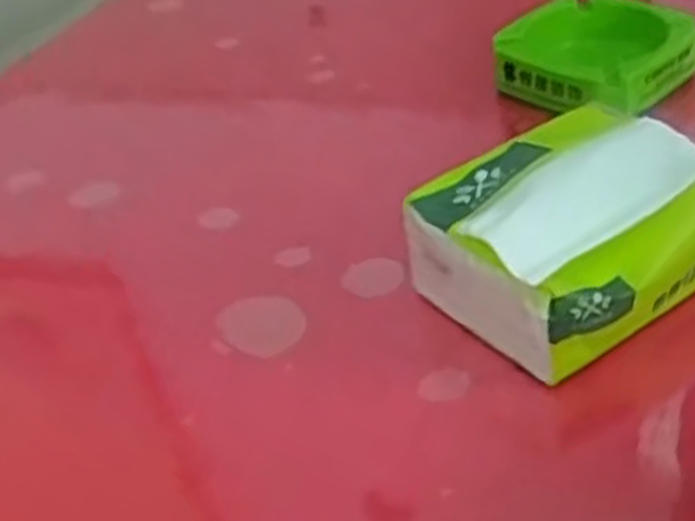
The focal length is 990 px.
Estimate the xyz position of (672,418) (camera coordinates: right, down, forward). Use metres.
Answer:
(0.129, 0.063, 0.375)

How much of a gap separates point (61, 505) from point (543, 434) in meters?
0.180

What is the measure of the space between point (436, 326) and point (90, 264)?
0.540 feet

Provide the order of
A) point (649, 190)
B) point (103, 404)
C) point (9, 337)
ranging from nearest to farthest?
point (649, 190) → point (103, 404) → point (9, 337)

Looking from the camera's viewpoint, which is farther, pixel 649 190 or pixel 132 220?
pixel 132 220

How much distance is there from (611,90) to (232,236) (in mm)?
198

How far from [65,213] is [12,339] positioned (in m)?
0.080

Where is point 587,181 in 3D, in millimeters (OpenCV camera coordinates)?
(92, -30, 372)

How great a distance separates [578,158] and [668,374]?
92mm

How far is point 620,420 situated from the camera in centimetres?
37.4

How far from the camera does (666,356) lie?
1.226 feet

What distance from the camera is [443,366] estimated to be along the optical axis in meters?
0.382

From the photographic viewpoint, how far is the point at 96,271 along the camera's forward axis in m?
0.463

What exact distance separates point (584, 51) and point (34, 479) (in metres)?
0.361

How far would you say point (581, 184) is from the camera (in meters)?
0.371

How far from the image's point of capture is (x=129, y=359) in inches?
16.44

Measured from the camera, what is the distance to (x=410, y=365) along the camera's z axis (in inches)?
15.22

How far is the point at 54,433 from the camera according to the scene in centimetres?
40.1

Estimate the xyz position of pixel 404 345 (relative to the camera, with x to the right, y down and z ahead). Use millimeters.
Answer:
(24, 34, 397)

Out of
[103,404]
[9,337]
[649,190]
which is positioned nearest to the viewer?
[649,190]

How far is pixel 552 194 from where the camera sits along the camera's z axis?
1.195 ft
